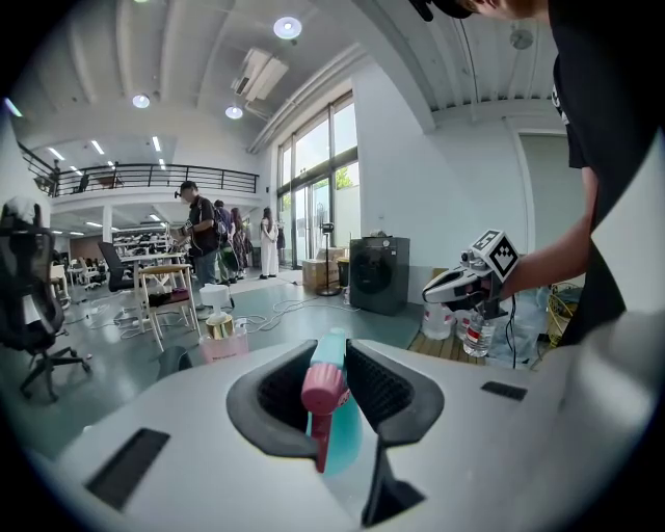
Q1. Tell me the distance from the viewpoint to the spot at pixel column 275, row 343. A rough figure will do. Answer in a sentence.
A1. The estimated depth of the spot at pixel column 275, row 343 from the camera is 1.2 metres.

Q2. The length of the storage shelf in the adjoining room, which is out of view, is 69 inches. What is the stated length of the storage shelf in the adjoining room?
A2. The stated length of the storage shelf is 69 inches.

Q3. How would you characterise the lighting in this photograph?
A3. Bright, with daylight and ceiling lights

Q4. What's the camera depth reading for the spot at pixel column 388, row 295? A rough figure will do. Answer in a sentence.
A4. The distance from the camera to the spot at pixel column 388, row 295 is 1.7 metres.

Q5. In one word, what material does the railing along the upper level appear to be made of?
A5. Metal

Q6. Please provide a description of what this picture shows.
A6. A gripper with black jaws holds a teal and pink spray bottle above a light surface in a spacious indoor room, with a person close by on the right and several other people in the background.

